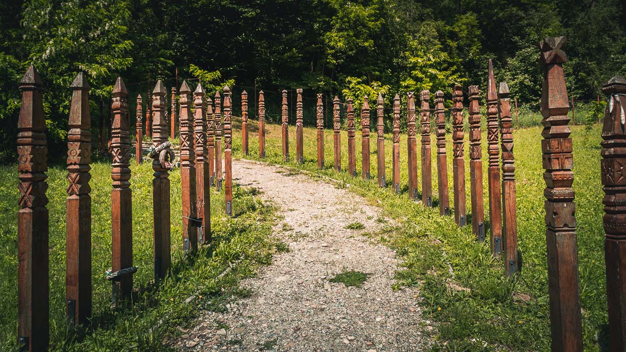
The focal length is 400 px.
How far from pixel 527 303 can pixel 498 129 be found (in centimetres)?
208

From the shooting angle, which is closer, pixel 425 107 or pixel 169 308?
pixel 169 308

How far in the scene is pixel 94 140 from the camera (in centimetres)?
1474

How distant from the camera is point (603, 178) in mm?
2709

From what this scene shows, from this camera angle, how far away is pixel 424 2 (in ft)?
135

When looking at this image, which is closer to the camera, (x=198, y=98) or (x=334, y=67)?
(x=198, y=98)

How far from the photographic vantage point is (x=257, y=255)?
531cm

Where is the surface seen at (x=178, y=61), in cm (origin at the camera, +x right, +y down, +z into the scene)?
(-890, -754, 2656)

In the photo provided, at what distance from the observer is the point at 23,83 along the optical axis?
2918mm

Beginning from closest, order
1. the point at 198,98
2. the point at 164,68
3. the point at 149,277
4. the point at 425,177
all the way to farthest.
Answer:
the point at 149,277 < the point at 198,98 < the point at 425,177 < the point at 164,68

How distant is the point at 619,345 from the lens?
2.57 m

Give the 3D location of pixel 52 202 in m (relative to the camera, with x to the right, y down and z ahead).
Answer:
(-5.03, 0.51, 7.77)

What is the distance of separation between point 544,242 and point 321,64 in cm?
2572

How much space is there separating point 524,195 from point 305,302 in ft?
19.9

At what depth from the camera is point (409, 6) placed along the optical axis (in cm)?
3638

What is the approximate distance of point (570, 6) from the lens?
39750mm

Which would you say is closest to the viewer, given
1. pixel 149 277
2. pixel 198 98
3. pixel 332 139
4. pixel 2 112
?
pixel 149 277

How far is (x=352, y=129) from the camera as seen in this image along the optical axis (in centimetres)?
958

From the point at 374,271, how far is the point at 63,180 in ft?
28.1

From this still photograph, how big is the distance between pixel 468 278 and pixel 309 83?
23568 mm

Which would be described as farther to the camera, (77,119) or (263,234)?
(263,234)

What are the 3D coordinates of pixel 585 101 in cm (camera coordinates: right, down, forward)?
(1865, -510, 2753)

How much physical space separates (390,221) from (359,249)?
126 centimetres
